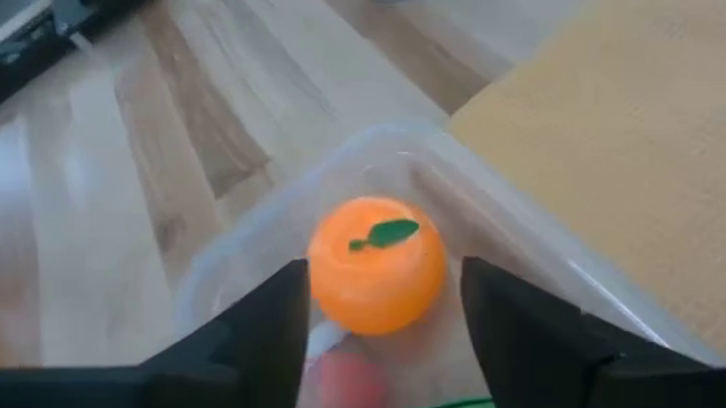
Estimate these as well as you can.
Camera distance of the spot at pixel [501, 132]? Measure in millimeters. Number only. 192
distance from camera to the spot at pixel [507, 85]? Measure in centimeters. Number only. 21
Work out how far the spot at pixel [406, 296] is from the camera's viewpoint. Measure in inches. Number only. 6
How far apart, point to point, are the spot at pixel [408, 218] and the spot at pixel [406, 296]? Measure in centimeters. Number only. 3
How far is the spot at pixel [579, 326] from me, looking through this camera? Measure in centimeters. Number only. 7
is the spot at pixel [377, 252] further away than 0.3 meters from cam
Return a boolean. False
